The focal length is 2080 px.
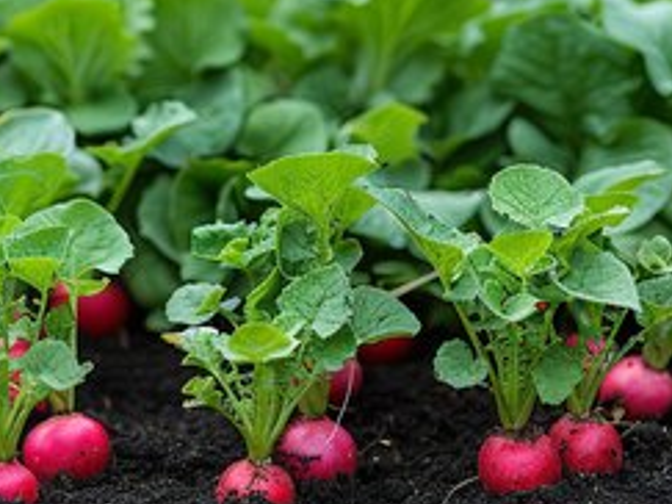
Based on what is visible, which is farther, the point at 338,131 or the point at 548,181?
the point at 338,131

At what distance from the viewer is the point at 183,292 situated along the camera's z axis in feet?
7.62

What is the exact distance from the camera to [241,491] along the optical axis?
7.79 ft

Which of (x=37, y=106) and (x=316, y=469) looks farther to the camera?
(x=37, y=106)

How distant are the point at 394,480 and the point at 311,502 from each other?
138 millimetres

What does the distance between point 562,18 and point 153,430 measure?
0.81 meters

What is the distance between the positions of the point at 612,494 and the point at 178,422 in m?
0.58

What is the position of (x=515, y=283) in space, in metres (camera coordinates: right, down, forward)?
(0.20, 0.04, 2.32)

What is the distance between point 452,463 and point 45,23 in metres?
0.86

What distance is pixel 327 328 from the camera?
2.28 meters

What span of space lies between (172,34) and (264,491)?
34.9 inches

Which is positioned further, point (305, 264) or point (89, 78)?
point (89, 78)

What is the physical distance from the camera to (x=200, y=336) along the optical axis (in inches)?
88.8

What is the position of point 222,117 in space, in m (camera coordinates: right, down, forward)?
(-0.16, -0.19, 2.89)

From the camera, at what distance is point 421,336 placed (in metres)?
2.87

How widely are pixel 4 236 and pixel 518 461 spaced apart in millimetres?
650

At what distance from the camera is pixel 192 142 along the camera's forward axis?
285 centimetres

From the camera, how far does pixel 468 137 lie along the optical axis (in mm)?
2938

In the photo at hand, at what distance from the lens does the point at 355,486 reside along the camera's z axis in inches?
97.8

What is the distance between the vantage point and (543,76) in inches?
114

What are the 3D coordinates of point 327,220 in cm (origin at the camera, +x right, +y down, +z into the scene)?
(-1, -4, 239)
